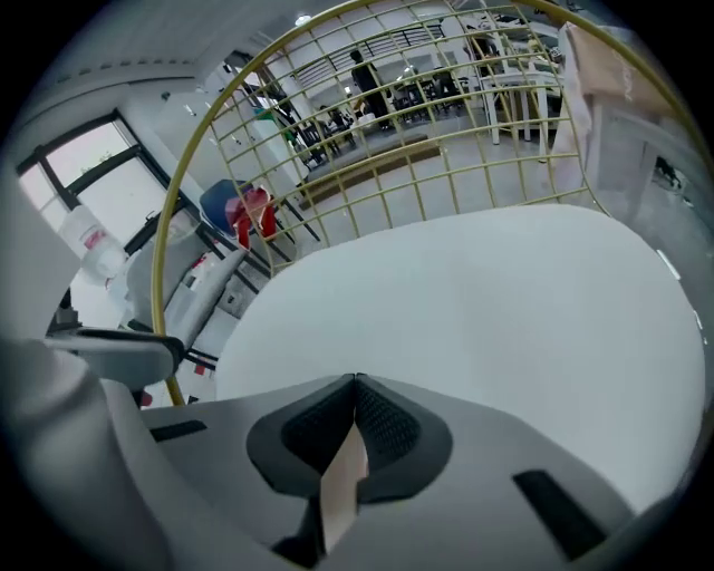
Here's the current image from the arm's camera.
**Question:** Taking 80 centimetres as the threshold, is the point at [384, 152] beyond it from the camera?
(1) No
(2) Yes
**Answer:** (2) Yes

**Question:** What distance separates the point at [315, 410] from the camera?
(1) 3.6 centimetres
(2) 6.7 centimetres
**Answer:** (2) 6.7 centimetres

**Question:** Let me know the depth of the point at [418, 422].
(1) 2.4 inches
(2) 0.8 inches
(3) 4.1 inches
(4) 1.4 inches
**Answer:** (1) 2.4 inches

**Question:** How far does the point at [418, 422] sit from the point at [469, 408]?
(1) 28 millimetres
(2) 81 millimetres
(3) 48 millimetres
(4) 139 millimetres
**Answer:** (1) 28 millimetres

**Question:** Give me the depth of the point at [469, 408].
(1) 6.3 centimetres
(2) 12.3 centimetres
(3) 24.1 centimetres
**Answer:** (1) 6.3 centimetres

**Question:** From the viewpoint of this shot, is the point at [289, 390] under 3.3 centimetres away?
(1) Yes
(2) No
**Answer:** (2) No

